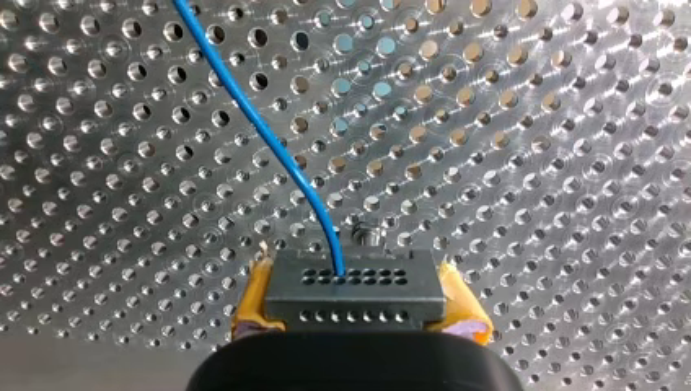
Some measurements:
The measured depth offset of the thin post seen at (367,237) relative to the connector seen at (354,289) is 5.9 inches.
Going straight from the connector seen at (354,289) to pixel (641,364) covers 10.4 inches.
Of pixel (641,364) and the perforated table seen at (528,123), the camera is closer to the perforated table seen at (528,123).
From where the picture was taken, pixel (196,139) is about 10.0 inches away.
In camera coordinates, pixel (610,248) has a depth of 10.4 inches.
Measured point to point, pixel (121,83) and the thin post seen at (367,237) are 5.8 inches apart.
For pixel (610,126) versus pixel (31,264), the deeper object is pixel (31,264).
